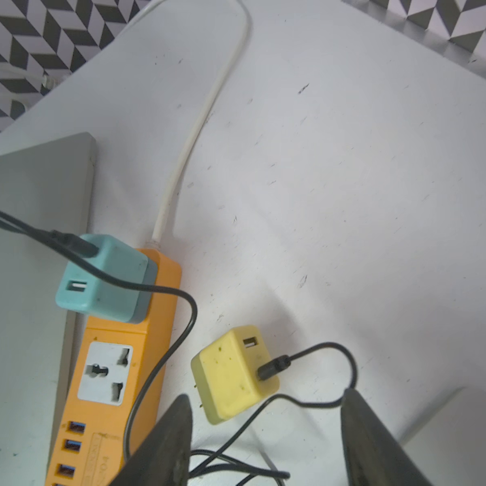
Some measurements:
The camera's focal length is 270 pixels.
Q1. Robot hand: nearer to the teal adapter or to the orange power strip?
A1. the teal adapter

